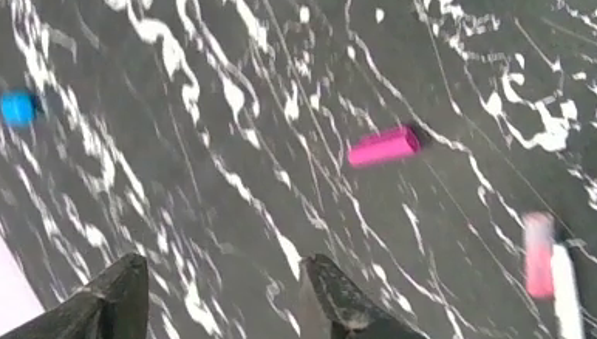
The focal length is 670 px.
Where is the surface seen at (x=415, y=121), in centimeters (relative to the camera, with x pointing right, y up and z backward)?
(5.9, 2.4, -35.2)

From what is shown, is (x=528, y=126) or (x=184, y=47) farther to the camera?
(x=184, y=47)

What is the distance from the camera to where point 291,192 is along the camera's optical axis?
1.388 feet

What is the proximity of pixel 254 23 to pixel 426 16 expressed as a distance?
0.115m

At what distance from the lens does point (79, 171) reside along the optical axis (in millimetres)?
581

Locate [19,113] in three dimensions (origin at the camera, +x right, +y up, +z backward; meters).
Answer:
(-0.254, 0.051, -0.595)

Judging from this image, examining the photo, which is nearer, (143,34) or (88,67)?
(143,34)

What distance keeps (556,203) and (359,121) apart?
0.111 metres

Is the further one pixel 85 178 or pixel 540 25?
pixel 85 178

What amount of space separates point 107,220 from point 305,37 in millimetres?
285

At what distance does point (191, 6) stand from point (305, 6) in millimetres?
94

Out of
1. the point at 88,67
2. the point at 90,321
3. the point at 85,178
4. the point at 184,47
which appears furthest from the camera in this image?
the point at 85,178

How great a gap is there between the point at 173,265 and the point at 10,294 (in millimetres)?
309

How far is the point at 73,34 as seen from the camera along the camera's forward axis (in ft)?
1.728

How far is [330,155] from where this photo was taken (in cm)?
39.4

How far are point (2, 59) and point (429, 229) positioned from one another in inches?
17.58

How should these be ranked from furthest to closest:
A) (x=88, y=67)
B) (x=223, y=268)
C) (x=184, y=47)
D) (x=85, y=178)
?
(x=85, y=178), (x=88, y=67), (x=223, y=268), (x=184, y=47)

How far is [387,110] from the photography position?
1.183 feet

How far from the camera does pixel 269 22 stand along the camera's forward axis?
0.394m

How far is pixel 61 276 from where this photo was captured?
66.4cm

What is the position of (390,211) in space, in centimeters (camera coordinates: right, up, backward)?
(5.1, -2.3, -37.8)

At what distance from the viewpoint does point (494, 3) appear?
1.010 feet

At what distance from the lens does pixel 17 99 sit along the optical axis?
23.32 inches
